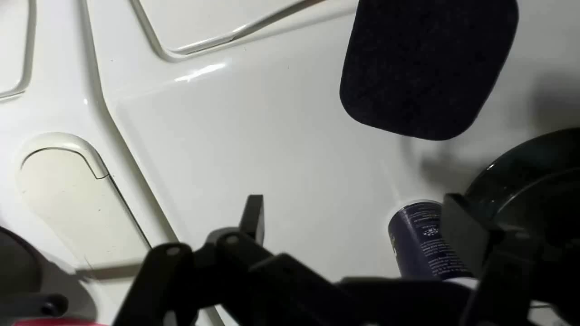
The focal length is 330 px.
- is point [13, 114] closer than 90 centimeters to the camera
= yes
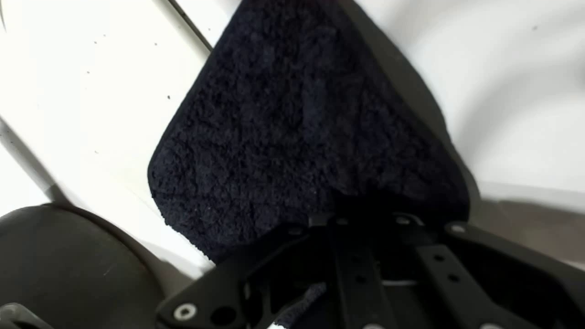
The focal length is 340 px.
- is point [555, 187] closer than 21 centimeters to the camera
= yes
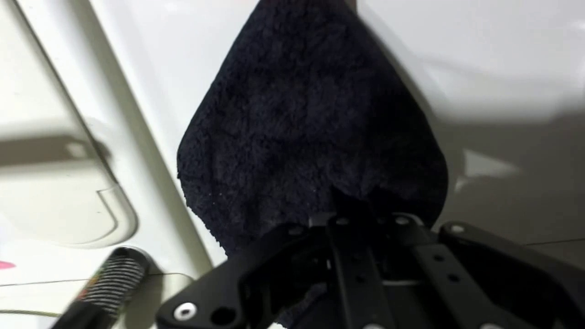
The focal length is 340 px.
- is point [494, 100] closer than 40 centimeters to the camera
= yes
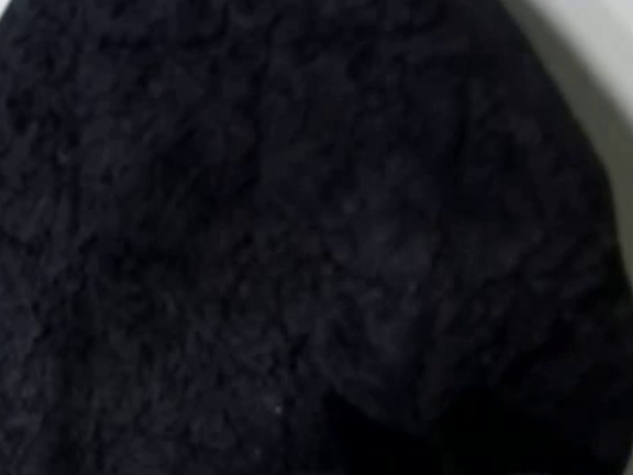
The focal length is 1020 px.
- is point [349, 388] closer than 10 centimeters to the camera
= no
